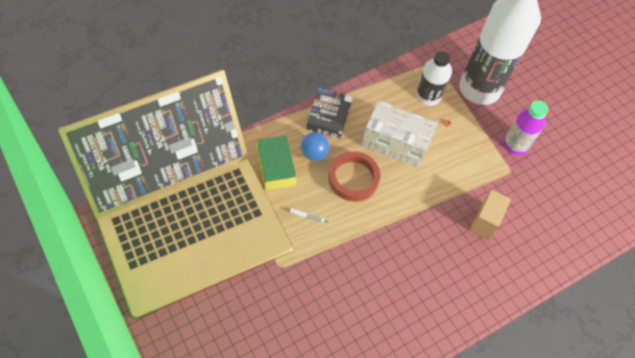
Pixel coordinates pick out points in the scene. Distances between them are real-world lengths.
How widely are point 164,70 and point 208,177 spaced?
1.369 metres

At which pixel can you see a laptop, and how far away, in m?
(175, 193), 1.286 m

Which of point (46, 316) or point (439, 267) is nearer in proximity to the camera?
point (439, 267)

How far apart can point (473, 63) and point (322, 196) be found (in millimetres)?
406

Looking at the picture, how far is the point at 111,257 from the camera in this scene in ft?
4.000

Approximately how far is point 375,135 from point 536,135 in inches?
12.07

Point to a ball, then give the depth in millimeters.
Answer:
(314,146), 1311 millimeters

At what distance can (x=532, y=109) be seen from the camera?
50.74 inches

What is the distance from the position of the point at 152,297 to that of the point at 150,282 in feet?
0.096

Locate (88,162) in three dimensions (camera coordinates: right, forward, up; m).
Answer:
(-0.414, 1.197, 0.030)

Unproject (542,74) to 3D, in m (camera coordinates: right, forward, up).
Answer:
(0.485, 1.498, 0.226)

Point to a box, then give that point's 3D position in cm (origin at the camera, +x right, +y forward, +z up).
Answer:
(490, 215), at (31.1, 125.7, -6.5)

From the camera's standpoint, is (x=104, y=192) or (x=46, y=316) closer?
(x=104, y=192)

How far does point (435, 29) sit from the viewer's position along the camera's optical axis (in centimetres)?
274.3

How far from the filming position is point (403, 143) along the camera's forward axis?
4.302 feet

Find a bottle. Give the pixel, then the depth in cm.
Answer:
[502, 44], 128.0 cm

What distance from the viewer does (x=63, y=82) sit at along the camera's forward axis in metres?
2.497

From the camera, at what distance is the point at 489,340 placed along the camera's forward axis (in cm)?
217.6

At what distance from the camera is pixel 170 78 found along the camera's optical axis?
254.2 cm

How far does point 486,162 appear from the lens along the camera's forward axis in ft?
4.545
